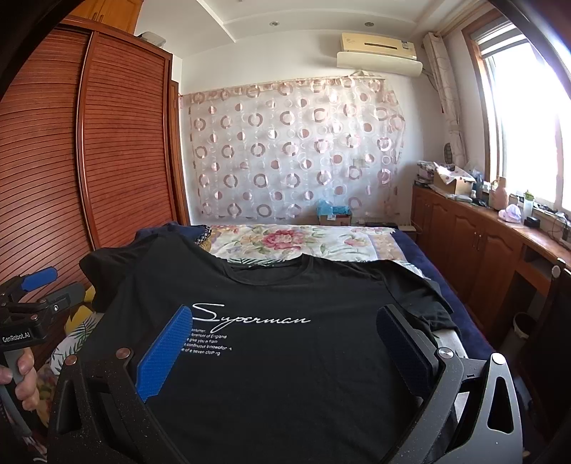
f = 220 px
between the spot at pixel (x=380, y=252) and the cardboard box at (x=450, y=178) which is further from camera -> The cardboard box at (x=450, y=178)
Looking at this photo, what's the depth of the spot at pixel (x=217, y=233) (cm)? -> Roughly 143.6 cm
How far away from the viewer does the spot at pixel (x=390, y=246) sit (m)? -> Roughly 1.160 m
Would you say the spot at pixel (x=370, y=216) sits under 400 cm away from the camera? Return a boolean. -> True
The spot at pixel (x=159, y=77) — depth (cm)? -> Roughly 92.0 cm
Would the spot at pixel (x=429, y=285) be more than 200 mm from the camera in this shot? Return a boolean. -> True
